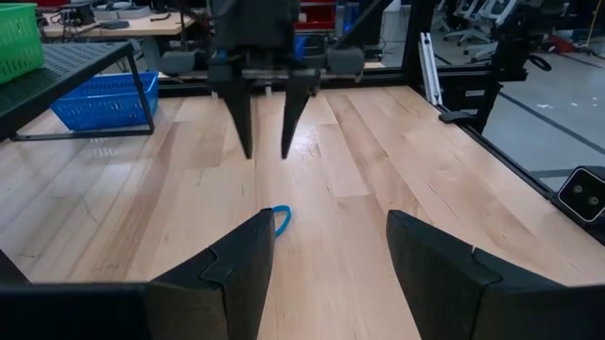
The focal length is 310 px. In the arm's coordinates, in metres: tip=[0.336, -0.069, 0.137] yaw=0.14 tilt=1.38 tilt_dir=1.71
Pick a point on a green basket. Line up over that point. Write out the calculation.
Green basket: pixel (22, 55)
Spot straight below the gripper: below the picture
Offset right in the picture ≈ -0.281 m
Offset up in the picture ≈ 0.222 m
Picture right, in the arm's axes = (cos(yaw), sin(yaw)) = (cos(0.14), sin(0.14)) = (0.990, 0.140)
Picture up, in the arm's axes = (-sin(yaw), cos(yaw)) = (-0.140, 0.990)
Move = offset right × picture right + offset up × picture up = -0.281 × (0.990, 0.140) + 0.222 × (-0.140, 0.990) = (-0.309, 0.180) m
New position = tip + move = (0.336, -0.069) + (-0.309, 0.180) = (0.027, 0.111) m
Length of the move = √((-0.309)² + 0.180²) = 0.358 m
Lined up to begin with (within 0.02 m)? 0.358 ≥ 0.02, so no
